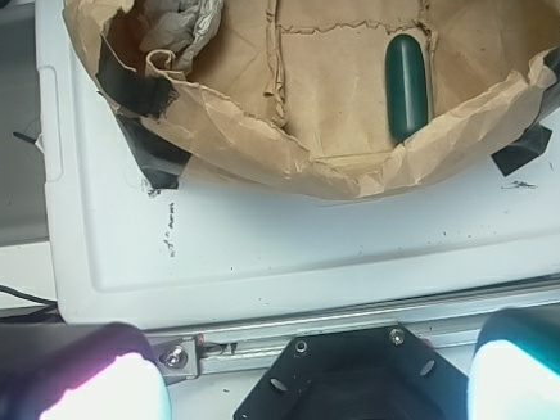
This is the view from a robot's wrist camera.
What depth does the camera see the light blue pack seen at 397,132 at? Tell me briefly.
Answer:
No light blue pack in view, so I can't say.
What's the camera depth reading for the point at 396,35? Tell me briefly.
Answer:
Roughly 0.282 meters.
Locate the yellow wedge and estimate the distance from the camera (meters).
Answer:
I can't see the yellow wedge here.
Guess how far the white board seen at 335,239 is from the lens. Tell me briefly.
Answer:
The white board seen at 335,239 sits about 0.280 meters away.
